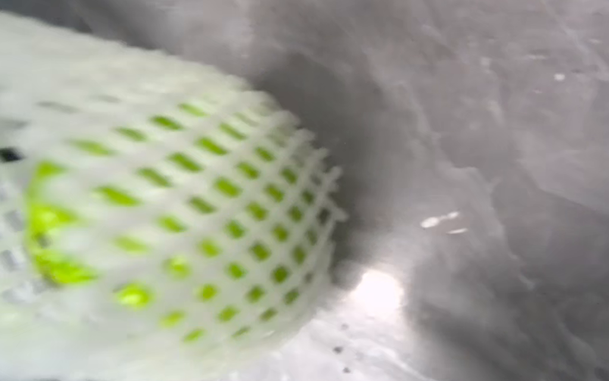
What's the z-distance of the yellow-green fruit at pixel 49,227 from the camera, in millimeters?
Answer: 85 millimeters
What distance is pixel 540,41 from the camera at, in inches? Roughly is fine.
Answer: 4 inches
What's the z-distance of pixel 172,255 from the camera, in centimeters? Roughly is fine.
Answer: 9 centimeters
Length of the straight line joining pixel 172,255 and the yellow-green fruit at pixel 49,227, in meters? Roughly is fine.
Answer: 0.02 meters
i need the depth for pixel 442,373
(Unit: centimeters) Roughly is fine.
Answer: 13 centimeters
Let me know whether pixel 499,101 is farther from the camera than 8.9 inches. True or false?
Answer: false
